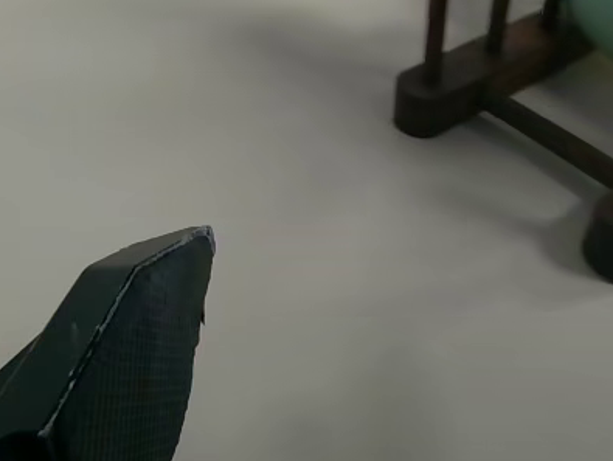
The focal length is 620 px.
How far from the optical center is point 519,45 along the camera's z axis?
258 mm

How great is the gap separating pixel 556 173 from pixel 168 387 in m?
0.19

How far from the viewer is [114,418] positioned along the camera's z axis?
0.229 ft

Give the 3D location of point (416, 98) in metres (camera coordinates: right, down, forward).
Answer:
(0.043, -0.052, 0.234)

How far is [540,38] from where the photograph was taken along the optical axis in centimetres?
26.1

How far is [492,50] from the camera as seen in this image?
25.3 centimetres

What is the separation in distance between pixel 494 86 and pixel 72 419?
0.22 m

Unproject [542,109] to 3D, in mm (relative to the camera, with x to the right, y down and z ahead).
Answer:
(102, -53, 254)

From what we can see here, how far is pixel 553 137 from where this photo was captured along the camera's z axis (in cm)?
22.2

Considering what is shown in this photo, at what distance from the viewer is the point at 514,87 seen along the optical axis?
259 mm

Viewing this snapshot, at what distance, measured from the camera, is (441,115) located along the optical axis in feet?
0.78

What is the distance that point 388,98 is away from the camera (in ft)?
0.86

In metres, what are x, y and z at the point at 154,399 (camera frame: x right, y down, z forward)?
(-0.019, 0.021, 0.079)

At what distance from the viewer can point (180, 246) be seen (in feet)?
0.30
